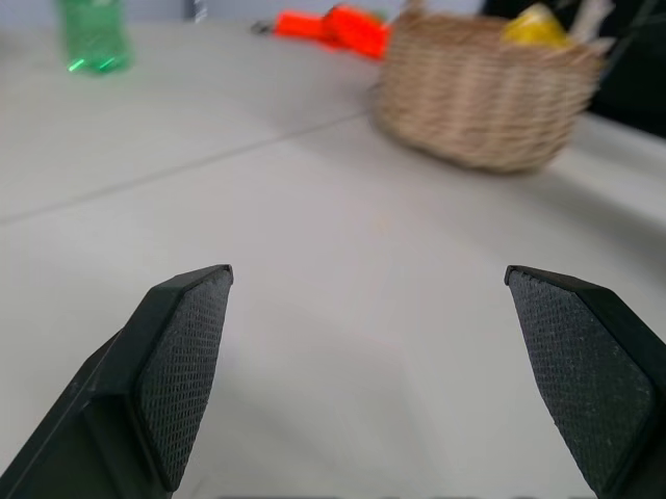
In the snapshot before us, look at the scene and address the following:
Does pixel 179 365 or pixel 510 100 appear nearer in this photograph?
pixel 179 365

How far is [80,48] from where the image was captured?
43.3 centimetres

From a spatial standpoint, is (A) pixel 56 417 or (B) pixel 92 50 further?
(B) pixel 92 50

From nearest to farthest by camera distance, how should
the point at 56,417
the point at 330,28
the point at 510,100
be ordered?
the point at 56,417 → the point at 510,100 → the point at 330,28

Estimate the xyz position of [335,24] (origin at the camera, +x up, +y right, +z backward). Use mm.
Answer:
(370, 4, -665)

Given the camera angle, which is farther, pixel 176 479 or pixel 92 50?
pixel 92 50

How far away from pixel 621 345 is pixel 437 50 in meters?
0.319

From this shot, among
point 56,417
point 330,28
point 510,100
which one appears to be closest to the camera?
point 56,417

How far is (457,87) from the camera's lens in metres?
0.335

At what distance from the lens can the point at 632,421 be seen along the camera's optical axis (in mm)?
60

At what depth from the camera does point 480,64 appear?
32.0 centimetres

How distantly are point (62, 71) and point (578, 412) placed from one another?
1.802 ft

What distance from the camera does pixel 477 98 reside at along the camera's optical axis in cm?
33.4

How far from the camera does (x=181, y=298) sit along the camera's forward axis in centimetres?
7.5

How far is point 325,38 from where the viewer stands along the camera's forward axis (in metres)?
0.705

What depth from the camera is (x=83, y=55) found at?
1.439 feet

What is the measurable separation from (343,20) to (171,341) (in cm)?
71.0

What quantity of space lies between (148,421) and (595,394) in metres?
0.072

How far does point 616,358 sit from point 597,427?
0.014 metres

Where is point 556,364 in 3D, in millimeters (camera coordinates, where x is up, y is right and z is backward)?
(-23, 45, -82)

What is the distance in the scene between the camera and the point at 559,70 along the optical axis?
320 mm

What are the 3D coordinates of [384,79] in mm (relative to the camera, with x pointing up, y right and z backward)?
(164, 49, -390)

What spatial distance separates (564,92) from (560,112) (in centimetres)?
1.8
